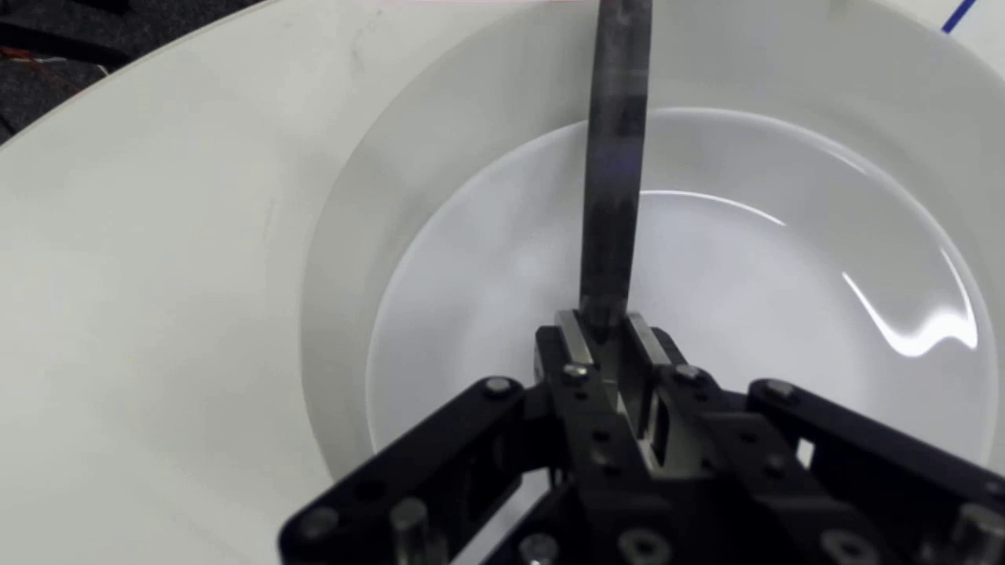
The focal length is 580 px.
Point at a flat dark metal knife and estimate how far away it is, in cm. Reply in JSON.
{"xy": [615, 157], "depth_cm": 15.4}
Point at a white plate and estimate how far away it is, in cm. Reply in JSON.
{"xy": [345, 274], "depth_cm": 19.9}
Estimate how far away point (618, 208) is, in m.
0.157
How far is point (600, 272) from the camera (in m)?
0.162
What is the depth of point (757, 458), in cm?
9.7
